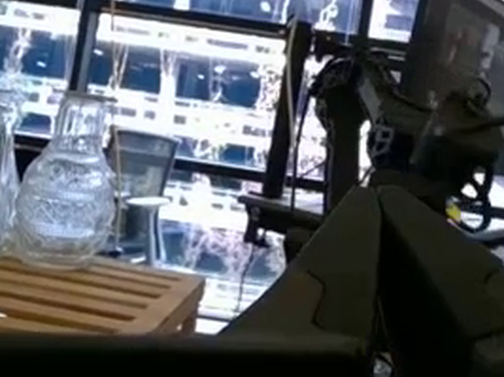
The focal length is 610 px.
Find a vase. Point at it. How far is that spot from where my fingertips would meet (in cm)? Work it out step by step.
Where the fingertips would meet: at (371, 211), depth ≈ 11.0 cm
Vase: at (65, 200), depth ≈ 45.6 cm
Forward = object depth - fingertip depth = 45.6 - 11.0 = 34.6 cm
Right of the fingertips ≈ -19.7 cm
Down from the fingertips ≈ 5.3 cm
Distance = √(forward² + right² + down²) = √(34.6² + (-19.7)² + 5.3²) = 40.2 cm
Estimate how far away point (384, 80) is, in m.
0.739
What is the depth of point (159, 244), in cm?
319.5
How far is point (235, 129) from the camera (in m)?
3.316
